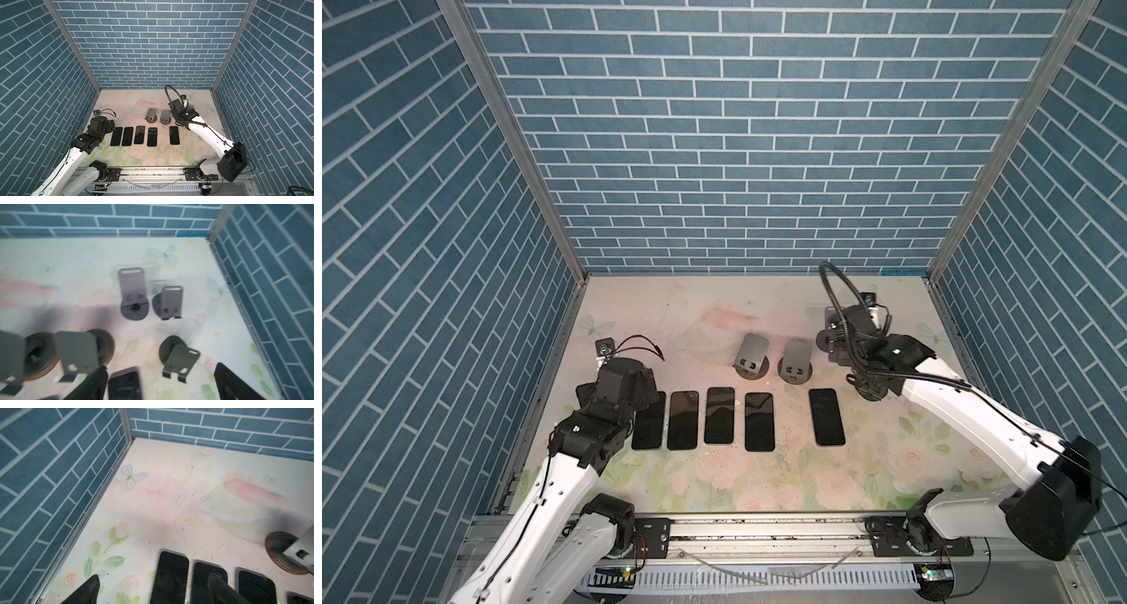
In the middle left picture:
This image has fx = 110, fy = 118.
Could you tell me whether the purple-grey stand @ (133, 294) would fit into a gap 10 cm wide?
yes
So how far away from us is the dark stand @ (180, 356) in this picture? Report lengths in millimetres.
I'd say 234 mm.
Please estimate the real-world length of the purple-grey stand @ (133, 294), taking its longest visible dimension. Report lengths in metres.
Probably 0.138 m.
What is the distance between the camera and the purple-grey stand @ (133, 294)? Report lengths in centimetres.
Around 26.5 cm.
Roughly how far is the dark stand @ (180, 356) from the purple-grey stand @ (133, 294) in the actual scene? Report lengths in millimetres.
Roughly 168 mm in a straight line.
